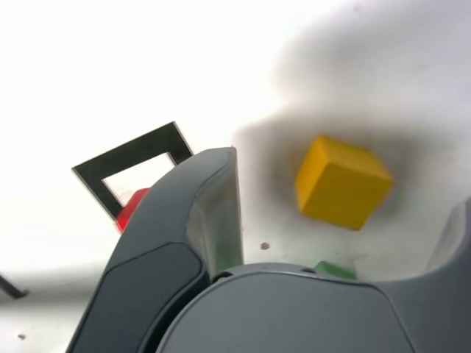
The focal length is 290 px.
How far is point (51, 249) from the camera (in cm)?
27.7
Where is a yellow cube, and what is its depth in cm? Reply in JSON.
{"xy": [342, 183], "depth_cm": 16.4}
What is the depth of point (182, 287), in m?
0.064
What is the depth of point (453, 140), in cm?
18.5
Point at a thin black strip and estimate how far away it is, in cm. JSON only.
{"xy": [165, 139], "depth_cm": 20.5}
